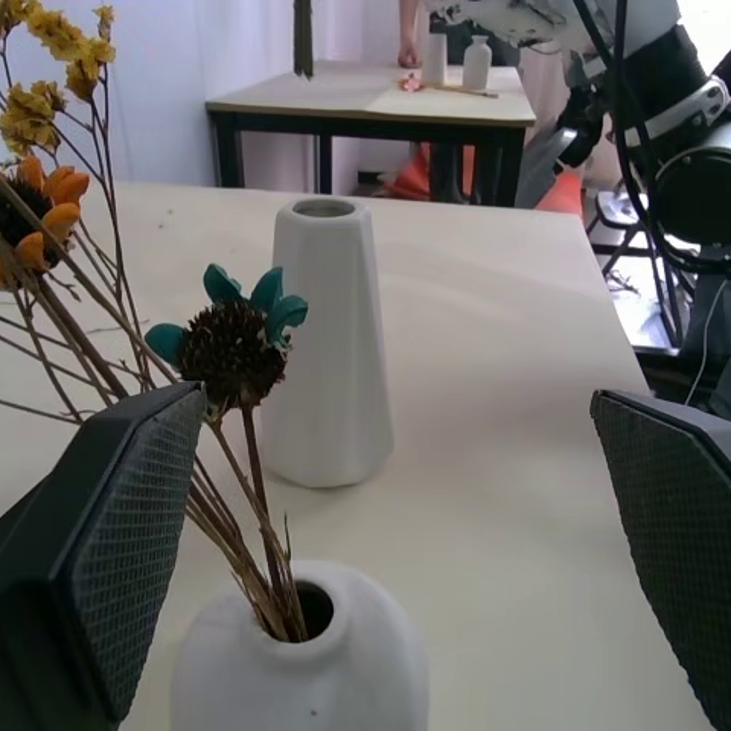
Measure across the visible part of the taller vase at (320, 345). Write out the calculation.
Actual size ≈ 15.2 cm
Edge pixels: (309, 199), (331, 486)
Size in the image = sqrt((331 - 309)^2 + (486 - 199)^2) = 288 px
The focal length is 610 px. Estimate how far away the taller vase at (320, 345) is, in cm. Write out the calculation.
Distance from the camera = focal length * actual size / size in the image = 610 * 15.2 / 288 = 32.2 cm
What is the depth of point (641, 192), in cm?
40.3
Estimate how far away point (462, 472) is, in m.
0.345
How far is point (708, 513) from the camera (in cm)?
7.2
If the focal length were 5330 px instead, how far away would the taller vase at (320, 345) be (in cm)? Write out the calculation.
Distance from the camera = focal length * actual size / size in the image = 5330 * 15.2 / 288 = 281.3 cm
